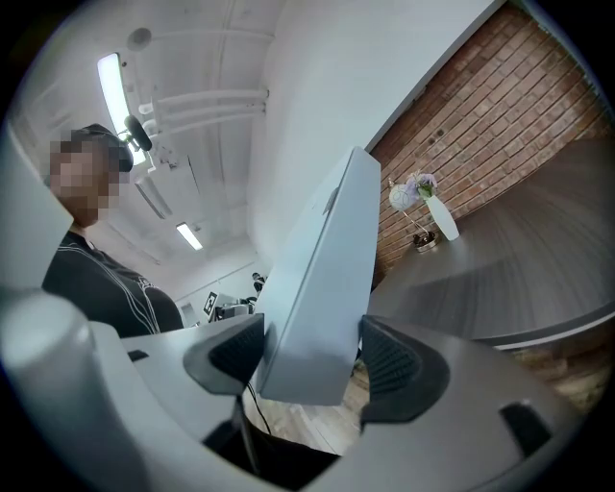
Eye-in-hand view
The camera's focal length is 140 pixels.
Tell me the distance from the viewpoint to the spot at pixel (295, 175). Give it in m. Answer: 1.475 m
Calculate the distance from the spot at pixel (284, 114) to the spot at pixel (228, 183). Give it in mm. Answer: 1945 mm
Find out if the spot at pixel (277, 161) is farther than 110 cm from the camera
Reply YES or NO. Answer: YES
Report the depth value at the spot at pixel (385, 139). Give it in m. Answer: 0.769 m
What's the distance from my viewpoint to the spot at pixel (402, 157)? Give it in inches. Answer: 29.5 in
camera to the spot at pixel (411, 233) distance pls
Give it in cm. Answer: 90.9 cm
